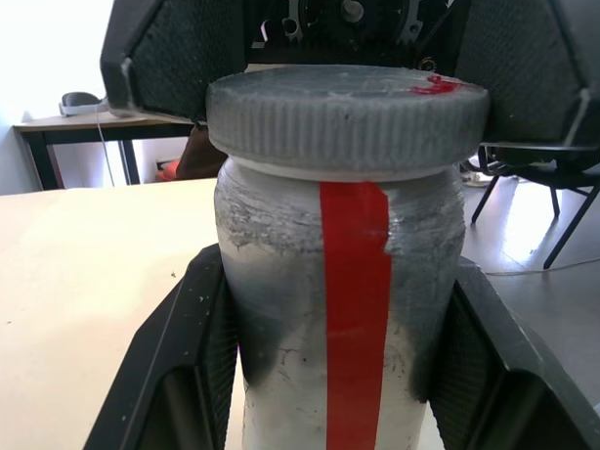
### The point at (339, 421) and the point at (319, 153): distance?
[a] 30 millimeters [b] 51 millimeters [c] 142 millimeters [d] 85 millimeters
b

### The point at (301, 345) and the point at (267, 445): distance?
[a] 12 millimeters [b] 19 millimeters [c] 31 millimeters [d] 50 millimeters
c

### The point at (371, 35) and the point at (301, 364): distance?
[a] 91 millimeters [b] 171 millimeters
a

